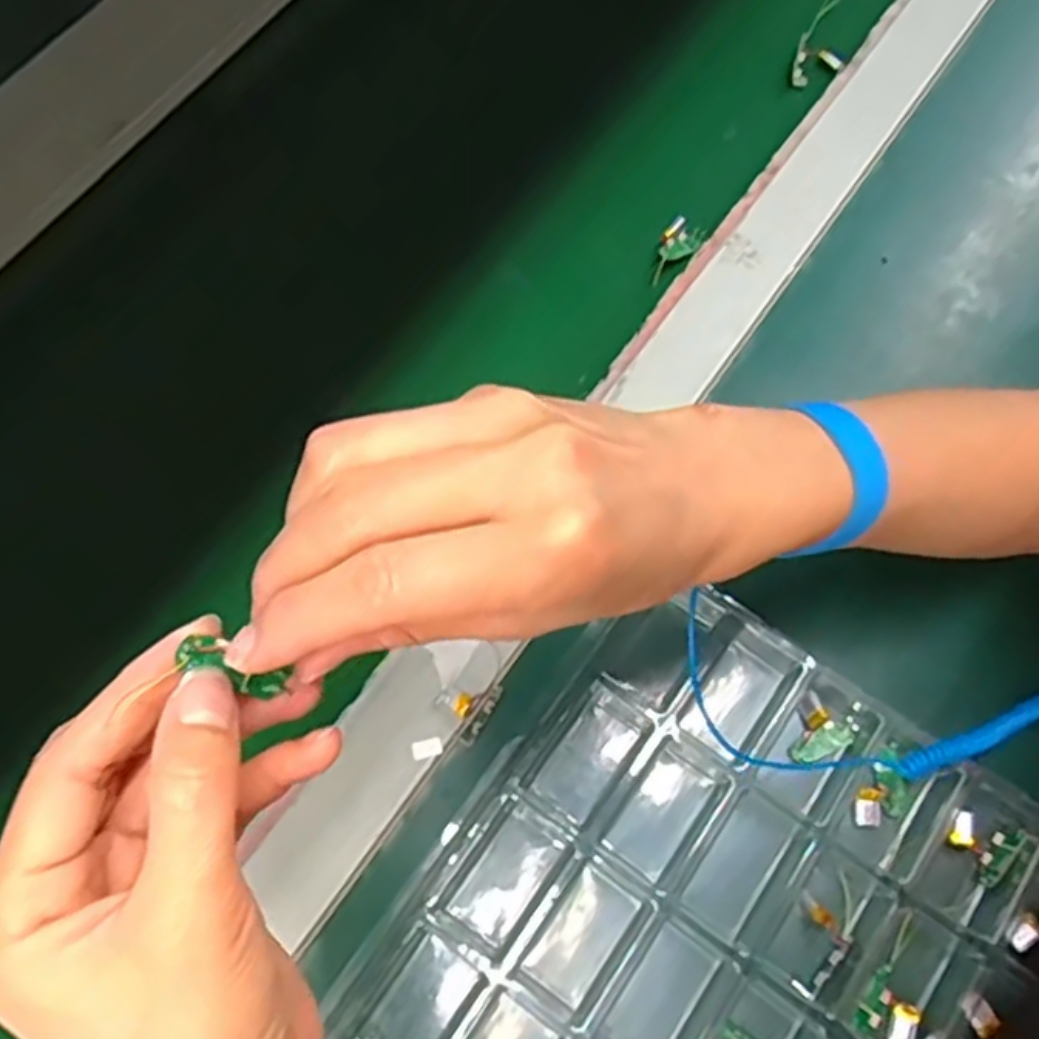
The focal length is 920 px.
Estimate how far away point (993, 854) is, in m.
0.374
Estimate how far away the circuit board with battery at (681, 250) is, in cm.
49.0
